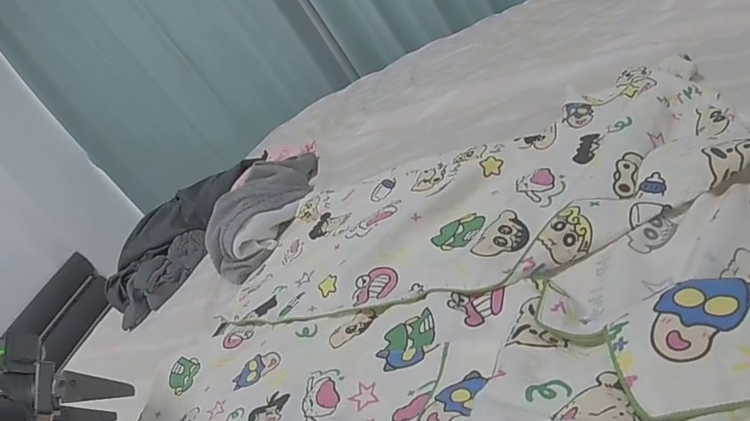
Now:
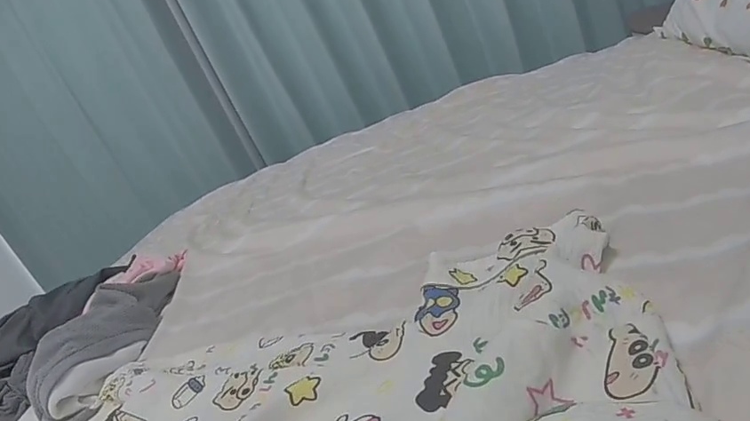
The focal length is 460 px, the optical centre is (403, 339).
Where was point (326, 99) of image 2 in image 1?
[413, 11]
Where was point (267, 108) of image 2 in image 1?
[356, 24]
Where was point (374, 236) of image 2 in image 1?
[502, 95]
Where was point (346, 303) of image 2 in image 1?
[494, 134]
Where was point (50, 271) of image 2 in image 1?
[151, 199]
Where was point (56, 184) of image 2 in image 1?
[154, 115]
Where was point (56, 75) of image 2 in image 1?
[147, 12]
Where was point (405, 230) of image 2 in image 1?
[529, 88]
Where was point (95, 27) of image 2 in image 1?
out of view
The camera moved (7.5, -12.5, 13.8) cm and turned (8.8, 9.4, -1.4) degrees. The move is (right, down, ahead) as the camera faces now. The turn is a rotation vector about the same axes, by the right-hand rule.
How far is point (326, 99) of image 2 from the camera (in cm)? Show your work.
Same point in image 1: (413, 11)
Lens distortion: too large to triangulate
Estimated depth ≈ 144.1 cm
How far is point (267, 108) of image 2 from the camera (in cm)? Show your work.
Same point in image 1: (356, 24)
Lens distortion: too large to triangulate
Estimated depth ≈ 148.1 cm
